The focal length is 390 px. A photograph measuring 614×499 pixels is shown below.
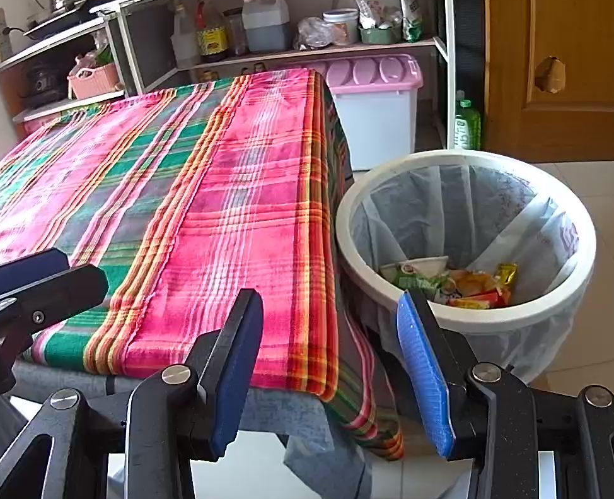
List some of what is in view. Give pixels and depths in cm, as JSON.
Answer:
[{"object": "pink-lidded box", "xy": [380, 107], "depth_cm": 109.9}, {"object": "white trash bin", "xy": [575, 221], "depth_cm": 30.4}]

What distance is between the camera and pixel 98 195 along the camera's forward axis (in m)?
0.379

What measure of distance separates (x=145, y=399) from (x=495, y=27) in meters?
1.219

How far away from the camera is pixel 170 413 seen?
6.9cm

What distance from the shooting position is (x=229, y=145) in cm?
41.6

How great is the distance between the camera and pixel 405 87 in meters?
1.039

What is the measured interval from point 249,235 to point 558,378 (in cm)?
69.3

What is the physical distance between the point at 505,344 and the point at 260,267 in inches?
7.65

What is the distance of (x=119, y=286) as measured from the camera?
0.261 meters

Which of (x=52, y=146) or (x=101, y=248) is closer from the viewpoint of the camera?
(x=101, y=248)

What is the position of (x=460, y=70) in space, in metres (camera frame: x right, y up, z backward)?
(0.518, 0.593, -1.137)

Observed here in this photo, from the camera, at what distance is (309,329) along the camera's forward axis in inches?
8.44

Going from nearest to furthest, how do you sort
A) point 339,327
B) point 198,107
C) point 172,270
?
point 339,327, point 172,270, point 198,107

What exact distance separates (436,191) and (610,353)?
610 millimetres

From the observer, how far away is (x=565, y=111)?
103.1 cm

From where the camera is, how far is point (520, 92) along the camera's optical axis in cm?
102.2

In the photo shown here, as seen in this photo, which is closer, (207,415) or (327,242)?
(207,415)

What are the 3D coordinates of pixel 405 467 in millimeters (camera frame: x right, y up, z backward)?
(160, -379, -576)
